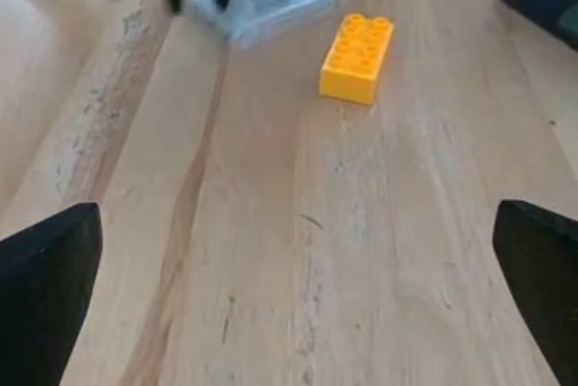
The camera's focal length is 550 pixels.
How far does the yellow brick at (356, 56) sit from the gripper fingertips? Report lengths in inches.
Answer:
The gap is 9.1 inches.
